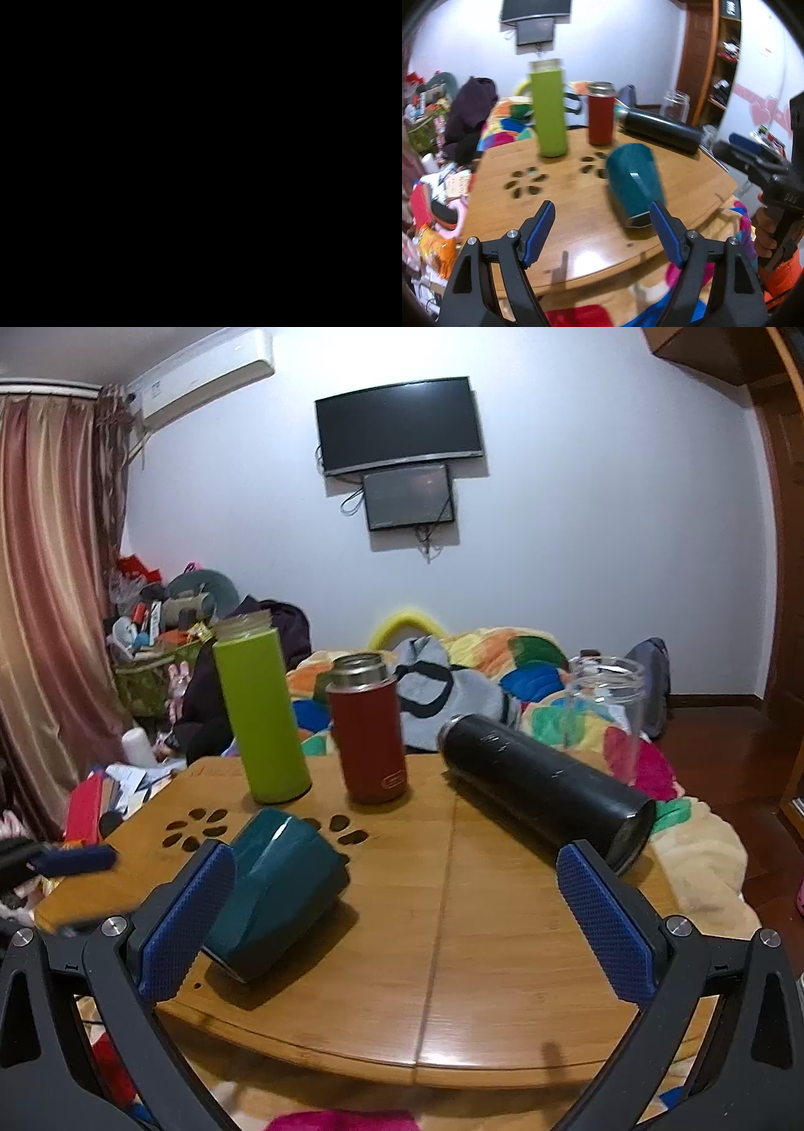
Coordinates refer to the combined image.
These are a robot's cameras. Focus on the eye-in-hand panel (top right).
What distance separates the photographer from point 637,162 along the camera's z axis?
0.172m

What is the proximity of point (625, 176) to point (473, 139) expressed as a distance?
71.6 centimetres

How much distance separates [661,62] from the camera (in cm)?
184.0

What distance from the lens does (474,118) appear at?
23.46 inches

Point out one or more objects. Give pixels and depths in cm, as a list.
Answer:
- dark teal faceted cup (634, 182): 15.9 cm
- round wooden table (578, 201): 20.7 cm

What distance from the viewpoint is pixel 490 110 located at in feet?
2.149

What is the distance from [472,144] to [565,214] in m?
0.633

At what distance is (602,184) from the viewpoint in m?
0.236

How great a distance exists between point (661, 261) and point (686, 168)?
0.605 feet

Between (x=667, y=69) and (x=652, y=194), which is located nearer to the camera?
(x=652, y=194)

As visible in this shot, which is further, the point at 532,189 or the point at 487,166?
the point at 487,166

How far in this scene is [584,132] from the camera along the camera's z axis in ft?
1.228

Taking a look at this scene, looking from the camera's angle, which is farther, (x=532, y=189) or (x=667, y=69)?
(x=667, y=69)

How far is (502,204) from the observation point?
190mm

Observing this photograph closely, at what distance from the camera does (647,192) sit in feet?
0.501

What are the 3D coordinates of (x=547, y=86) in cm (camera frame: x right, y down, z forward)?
(-8.7, -11.9, 20.8)

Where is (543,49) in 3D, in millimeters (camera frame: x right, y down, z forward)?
(-638, -1202, 1209)

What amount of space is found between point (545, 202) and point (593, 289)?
0.538 feet
